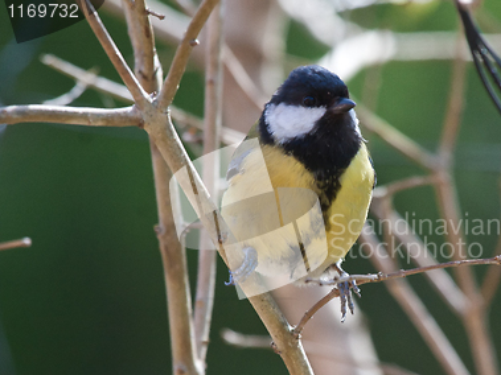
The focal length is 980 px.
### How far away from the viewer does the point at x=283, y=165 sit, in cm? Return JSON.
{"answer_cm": 37.0}

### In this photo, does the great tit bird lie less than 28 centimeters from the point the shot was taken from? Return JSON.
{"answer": false}

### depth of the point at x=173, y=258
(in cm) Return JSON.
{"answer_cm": 35.7}

